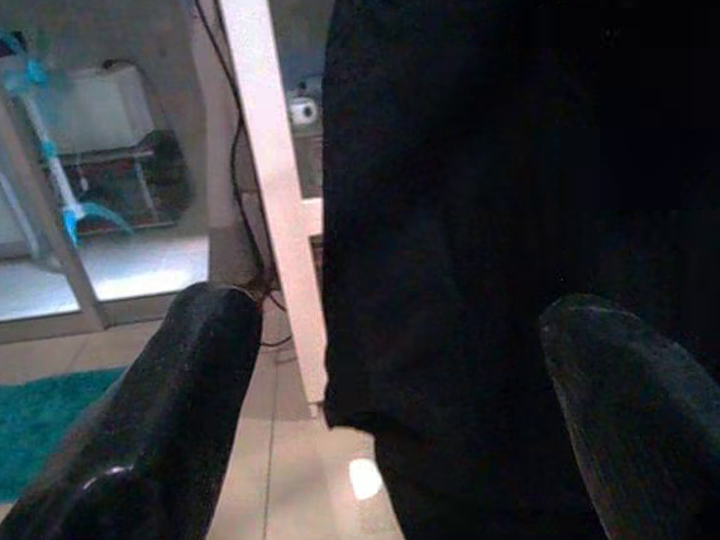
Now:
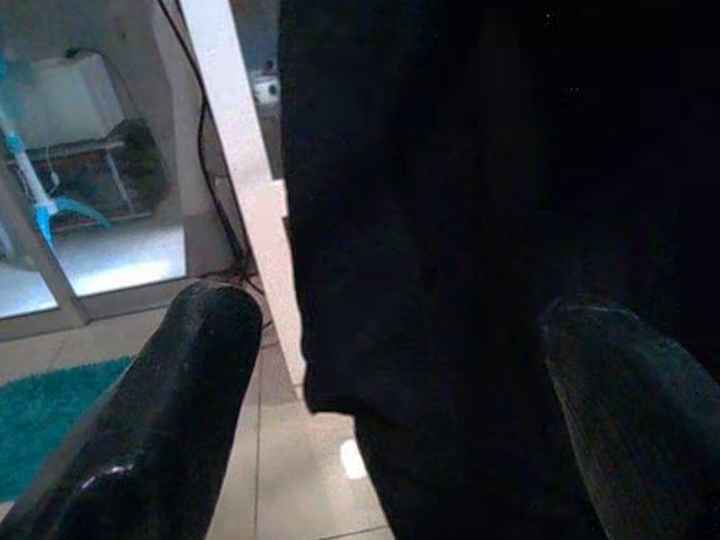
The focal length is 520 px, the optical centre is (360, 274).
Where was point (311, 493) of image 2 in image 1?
[321, 513]
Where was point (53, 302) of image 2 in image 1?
[75, 305]
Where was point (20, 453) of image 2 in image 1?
[35, 453]
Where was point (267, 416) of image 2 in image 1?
[281, 432]
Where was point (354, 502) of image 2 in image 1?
[361, 523]
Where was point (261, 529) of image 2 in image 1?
out of view
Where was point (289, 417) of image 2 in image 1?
[302, 434]
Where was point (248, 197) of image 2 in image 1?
[277, 214]
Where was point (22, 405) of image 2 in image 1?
[39, 405]
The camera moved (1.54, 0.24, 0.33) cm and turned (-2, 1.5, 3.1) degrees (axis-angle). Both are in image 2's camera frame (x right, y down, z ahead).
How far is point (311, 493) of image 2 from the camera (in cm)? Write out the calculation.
In image 1: (321, 513)
Lens distortion: small
Corrected for the turn = (321, 513) rotated by (2, -1.5, -3.1) degrees = (320, 494)
Parallax in x = 320 − 311 = 9 px, too small to triangulate
Depth ≈ 85.2 cm
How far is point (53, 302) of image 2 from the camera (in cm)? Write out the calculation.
In image 1: (75, 305)
Lens distortion: small
Corrected for the turn = (75, 305) rotated by (2, -1.5, -3.1) degrees = (59, 303)
Parallax in x = 59 − 53 = 6 px, too small to triangulate
Depth ≈ 122.9 cm
